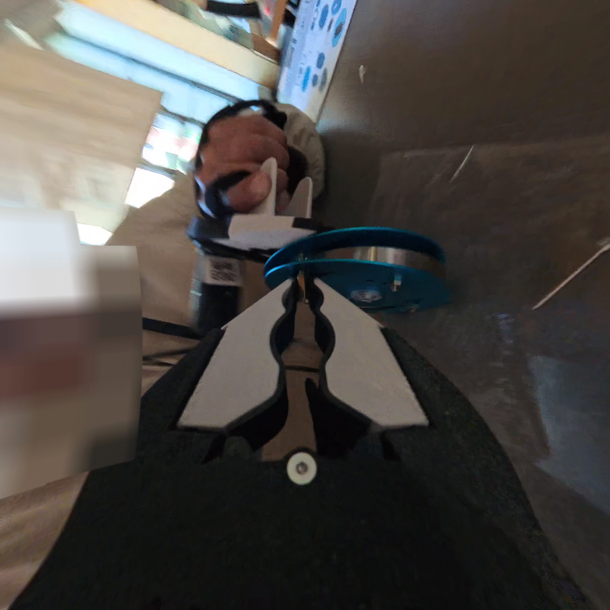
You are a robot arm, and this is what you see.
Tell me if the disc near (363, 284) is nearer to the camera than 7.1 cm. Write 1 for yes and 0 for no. 0
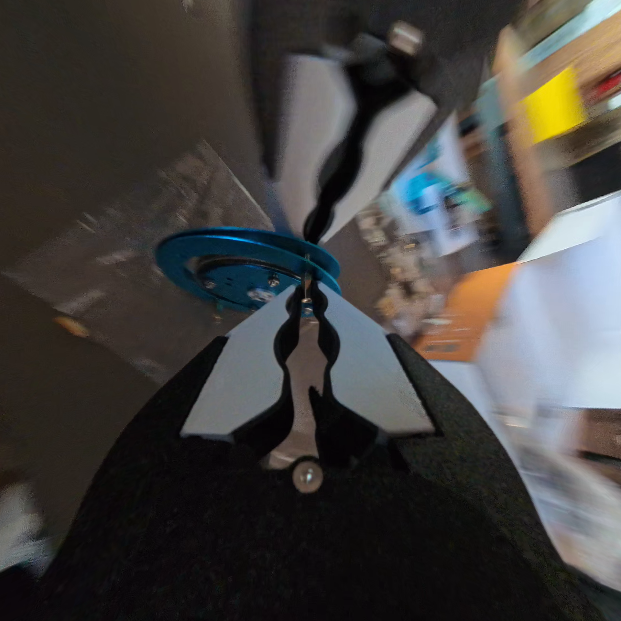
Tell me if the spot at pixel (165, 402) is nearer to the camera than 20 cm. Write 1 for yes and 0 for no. 1
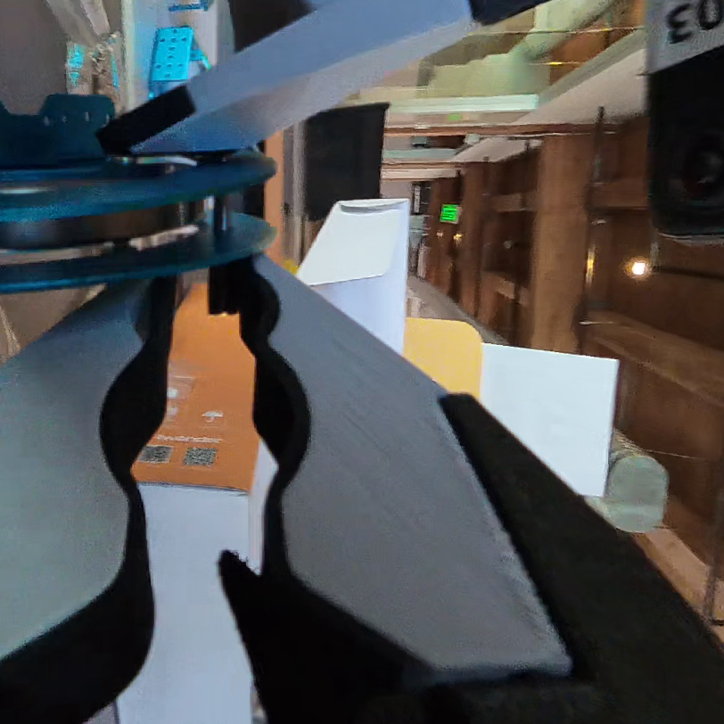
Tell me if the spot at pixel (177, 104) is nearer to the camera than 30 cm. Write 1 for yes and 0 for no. 1
